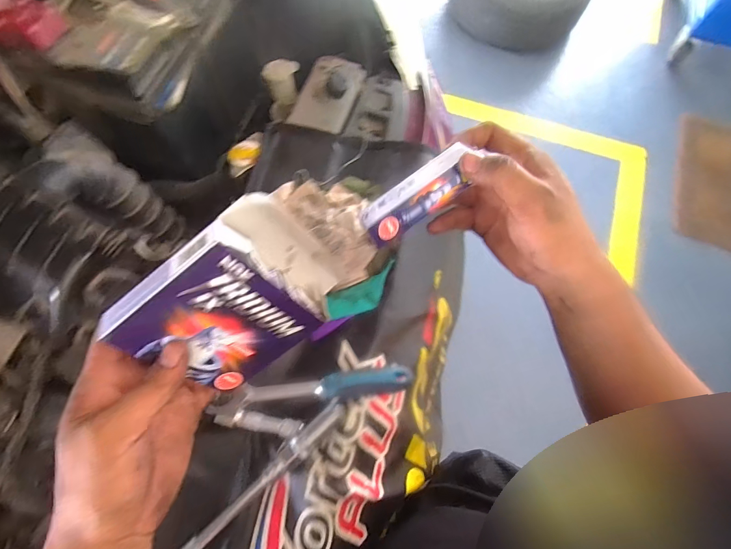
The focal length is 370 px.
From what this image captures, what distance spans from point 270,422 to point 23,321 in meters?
0.257

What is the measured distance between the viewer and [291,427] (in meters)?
0.349

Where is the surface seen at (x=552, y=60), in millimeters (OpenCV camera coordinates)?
(1011, -1155, 2012)

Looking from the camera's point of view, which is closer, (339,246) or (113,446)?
(113,446)

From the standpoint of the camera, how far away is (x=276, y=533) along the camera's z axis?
0.321 meters

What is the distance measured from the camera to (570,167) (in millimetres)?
1627

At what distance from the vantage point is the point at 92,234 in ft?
1.051

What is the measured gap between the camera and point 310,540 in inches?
12.45

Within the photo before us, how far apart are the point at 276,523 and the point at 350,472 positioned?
0.247 feet

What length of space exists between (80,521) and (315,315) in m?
0.169

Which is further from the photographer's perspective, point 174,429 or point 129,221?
point 129,221

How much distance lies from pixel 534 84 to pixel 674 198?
0.956 metres

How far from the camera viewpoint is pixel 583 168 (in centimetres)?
163.4

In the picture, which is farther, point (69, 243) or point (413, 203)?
point (69, 243)

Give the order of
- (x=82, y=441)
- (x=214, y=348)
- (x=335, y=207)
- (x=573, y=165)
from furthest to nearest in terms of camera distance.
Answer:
1. (x=573, y=165)
2. (x=335, y=207)
3. (x=214, y=348)
4. (x=82, y=441)

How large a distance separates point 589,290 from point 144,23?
56.9 cm

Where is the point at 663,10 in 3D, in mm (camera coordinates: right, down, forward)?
(1516, -1347, 1896)

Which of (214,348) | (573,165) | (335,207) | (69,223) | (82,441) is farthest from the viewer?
(573,165)

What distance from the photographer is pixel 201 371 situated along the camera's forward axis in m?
0.262

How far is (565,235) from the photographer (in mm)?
277

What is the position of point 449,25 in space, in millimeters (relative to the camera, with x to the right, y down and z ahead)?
(508, -1516, 2262)

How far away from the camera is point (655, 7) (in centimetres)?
195.2

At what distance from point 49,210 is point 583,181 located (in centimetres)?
185.7
